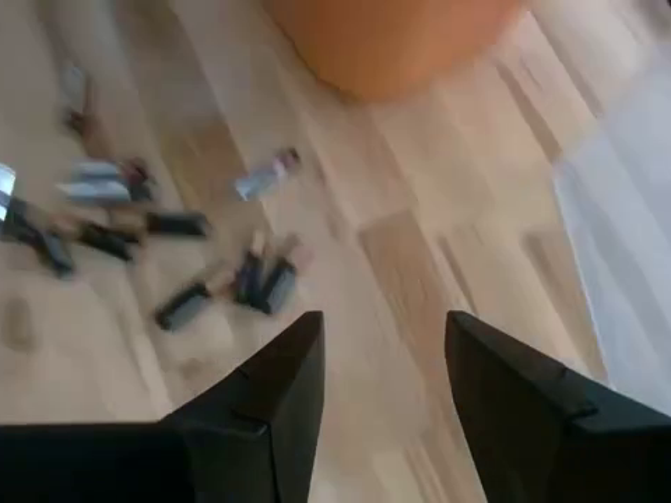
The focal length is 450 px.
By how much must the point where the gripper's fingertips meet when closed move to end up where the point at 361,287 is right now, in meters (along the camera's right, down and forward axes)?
(0.001, 0.002, 0.152)

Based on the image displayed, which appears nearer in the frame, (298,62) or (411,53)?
(411,53)

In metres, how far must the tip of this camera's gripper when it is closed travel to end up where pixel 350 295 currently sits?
0.151

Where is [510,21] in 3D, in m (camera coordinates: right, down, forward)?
(0.109, -0.142, 0.276)

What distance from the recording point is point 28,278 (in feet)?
0.852

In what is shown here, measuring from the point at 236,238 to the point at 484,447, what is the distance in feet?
0.679

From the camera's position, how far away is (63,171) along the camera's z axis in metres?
0.275

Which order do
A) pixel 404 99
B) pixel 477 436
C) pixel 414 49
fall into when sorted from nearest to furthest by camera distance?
pixel 477 436
pixel 414 49
pixel 404 99

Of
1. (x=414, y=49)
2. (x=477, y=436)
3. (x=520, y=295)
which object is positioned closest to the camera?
(x=477, y=436)

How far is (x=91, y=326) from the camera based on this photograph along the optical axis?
0.254 m

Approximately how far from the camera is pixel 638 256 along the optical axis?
0.874 ft

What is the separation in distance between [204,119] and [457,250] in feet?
0.573

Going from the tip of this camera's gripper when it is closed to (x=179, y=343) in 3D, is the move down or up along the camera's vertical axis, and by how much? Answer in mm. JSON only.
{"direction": "down", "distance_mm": 32}

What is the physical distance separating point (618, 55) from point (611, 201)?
107 millimetres

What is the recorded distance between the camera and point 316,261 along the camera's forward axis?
0.864 feet

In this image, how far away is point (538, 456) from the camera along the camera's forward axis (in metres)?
0.064

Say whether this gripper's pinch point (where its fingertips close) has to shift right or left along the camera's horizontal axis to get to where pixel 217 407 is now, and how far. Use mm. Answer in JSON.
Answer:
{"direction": "left", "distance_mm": 30}

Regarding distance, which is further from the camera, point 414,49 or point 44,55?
point 44,55

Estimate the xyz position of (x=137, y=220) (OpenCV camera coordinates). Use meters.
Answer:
(-0.115, -0.018, 0.267)

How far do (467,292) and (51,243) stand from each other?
0.791ft

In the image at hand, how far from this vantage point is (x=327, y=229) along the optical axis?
26.8cm

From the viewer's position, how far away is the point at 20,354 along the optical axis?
250 mm

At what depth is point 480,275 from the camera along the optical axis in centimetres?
26.3

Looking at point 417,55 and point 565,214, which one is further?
point 565,214

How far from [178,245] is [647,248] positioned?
0.281 meters

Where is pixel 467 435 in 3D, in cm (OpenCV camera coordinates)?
(2.7, 3.7, 9.0)

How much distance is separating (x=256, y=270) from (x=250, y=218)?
32mm
